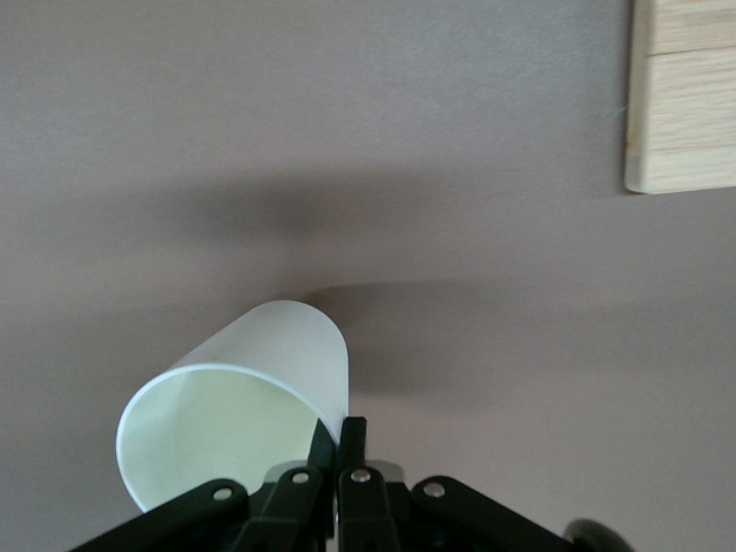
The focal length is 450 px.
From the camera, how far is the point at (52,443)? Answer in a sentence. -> The distance between the lens and the point at (52,443) is 0.256 m.
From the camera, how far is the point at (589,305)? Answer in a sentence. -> The distance between the lens and the point at (589,305) is 0.218 m.
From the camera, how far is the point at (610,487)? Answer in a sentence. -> The distance between the lens and the point at (610,487) is 0.251 m.
